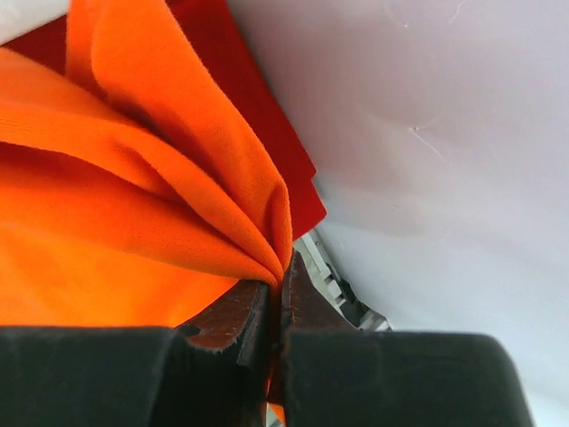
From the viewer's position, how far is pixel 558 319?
0.685 feet

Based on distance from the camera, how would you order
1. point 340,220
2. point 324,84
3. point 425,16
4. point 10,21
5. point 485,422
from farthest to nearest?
point 340,220 → point 324,84 → point 10,21 → point 425,16 → point 485,422

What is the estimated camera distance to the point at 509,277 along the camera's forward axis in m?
0.220

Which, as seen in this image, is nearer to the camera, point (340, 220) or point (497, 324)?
point (497, 324)

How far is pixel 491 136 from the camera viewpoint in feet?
0.557

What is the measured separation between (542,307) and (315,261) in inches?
7.86

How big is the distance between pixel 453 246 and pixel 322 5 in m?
0.165

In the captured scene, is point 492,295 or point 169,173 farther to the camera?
point 492,295

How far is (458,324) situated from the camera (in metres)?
0.304

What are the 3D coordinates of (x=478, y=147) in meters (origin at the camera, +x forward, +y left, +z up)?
(0.180, -0.092, 0.032)

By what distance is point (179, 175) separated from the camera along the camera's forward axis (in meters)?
0.123

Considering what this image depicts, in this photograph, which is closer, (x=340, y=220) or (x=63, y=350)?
(x=63, y=350)

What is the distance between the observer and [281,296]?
10.0 centimetres

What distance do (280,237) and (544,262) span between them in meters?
0.148

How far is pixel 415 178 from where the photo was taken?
0.753ft

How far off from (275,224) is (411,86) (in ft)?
0.357

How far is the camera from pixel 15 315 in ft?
0.601

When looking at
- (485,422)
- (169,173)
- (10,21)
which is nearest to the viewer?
(485,422)

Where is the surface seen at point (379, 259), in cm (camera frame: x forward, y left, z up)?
(34.0, -8.5, -4.1)

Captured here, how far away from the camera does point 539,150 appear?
156mm

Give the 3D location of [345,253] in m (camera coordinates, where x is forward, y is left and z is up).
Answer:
(0.395, -0.063, -0.041)

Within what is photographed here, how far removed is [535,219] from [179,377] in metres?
0.193

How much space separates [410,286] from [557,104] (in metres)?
0.215
